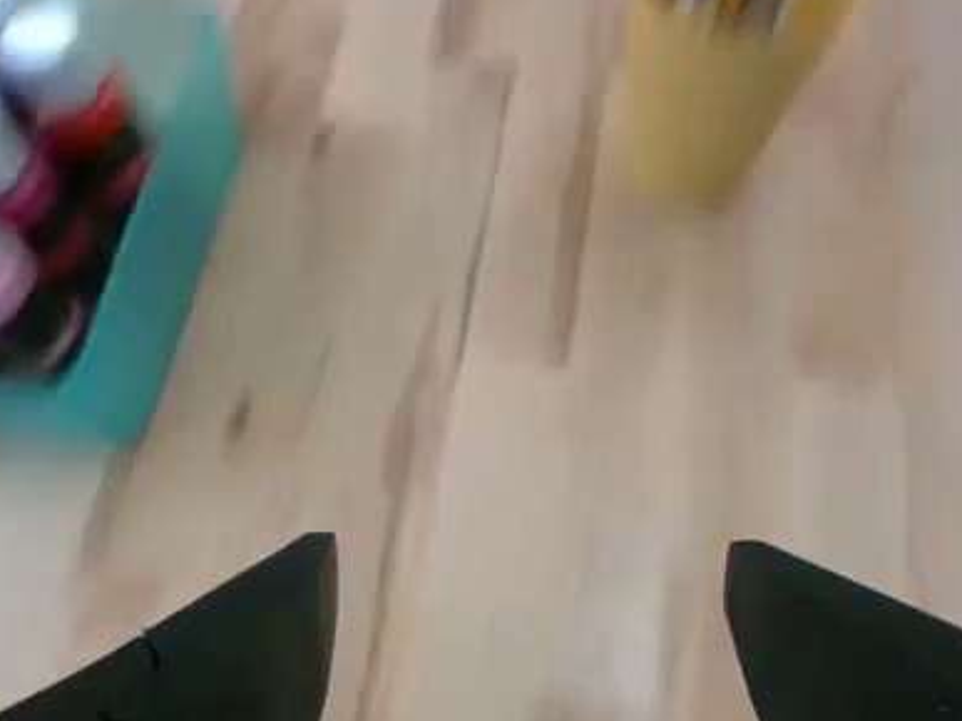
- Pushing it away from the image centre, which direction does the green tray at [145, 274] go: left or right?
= left
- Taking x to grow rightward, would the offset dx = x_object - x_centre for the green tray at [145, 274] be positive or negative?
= negative
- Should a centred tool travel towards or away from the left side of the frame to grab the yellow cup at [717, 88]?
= away from
